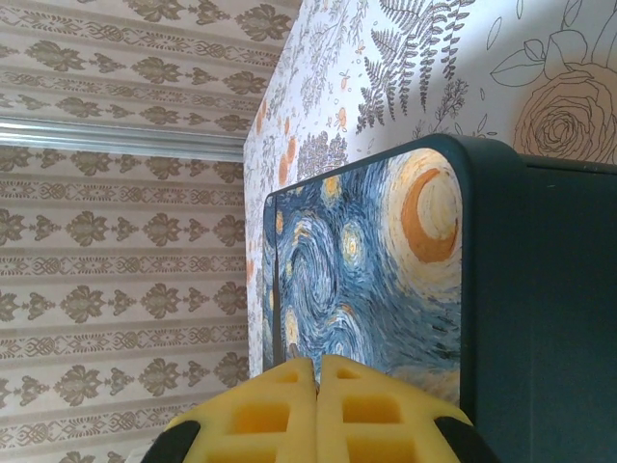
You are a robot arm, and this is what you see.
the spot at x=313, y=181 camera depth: 15 cm
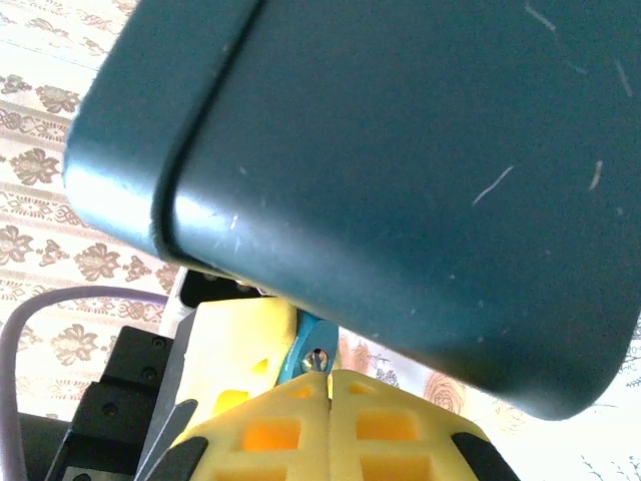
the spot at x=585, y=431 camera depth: 13 cm
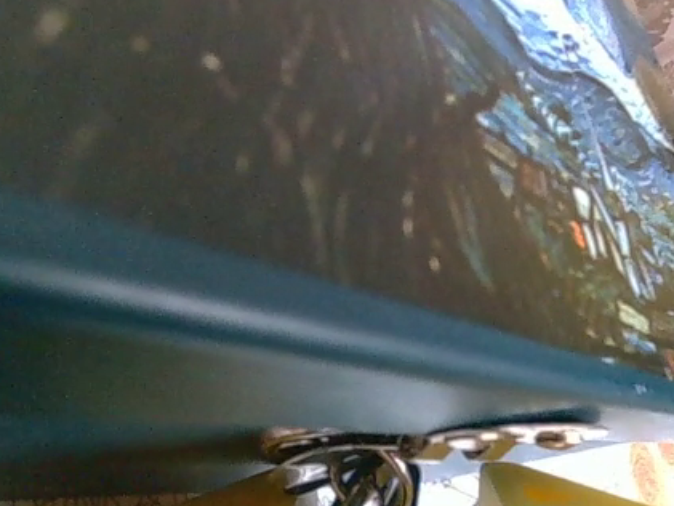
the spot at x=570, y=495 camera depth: 7 cm
